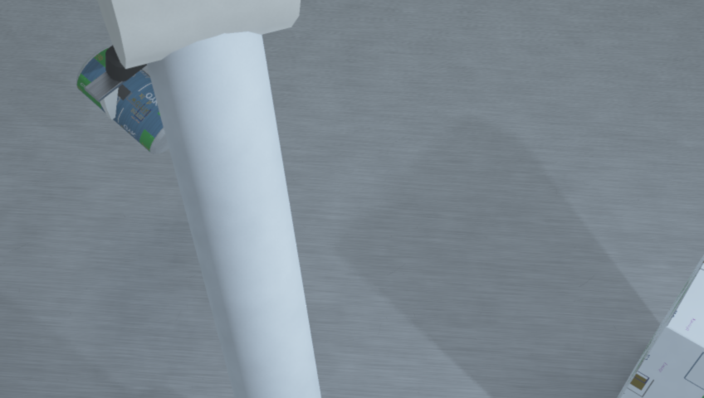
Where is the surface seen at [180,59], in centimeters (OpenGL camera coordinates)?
(-8.1, 6.6, -34.6)

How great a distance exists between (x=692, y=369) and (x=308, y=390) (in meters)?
0.288

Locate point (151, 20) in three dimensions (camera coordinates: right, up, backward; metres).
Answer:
(-0.087, 0.077, -0.318)

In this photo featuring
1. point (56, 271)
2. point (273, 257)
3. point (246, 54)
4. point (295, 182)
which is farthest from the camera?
point (295, 182)

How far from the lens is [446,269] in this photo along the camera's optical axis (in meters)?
0.908

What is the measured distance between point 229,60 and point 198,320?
55.3 cm

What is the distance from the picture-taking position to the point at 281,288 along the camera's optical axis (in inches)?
17.22

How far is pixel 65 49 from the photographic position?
1.186 meters

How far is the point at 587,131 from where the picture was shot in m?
1.087

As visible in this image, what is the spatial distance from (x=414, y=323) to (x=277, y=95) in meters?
0.446

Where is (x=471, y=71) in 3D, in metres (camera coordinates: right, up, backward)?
(0.191, 0.204, -1.175)

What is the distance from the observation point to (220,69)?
1.153 ft

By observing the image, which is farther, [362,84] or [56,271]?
[362,84]

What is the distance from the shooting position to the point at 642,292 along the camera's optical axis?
89.4cm

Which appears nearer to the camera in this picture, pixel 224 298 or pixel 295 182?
pixel 224 298

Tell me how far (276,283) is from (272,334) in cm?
3.9

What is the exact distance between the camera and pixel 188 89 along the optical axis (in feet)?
1.165

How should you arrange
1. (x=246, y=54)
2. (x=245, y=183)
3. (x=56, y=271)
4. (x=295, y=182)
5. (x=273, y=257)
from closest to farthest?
(x=246, y=54)
(x=245, y=183)
(x=273, y=257)
(x=56, y=271)
(x=295, y=182)

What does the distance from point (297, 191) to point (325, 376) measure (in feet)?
0.920

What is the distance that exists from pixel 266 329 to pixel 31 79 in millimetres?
859

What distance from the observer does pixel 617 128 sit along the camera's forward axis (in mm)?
1094

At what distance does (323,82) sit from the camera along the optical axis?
1147mm
